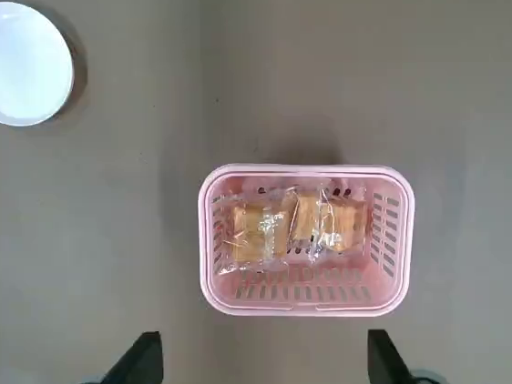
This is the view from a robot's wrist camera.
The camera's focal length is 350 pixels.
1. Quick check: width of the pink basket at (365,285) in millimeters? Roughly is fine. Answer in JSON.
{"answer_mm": 245}
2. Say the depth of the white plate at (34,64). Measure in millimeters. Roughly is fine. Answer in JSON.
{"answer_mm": 560}
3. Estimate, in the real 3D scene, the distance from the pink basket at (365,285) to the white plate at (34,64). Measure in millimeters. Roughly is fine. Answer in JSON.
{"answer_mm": 617}
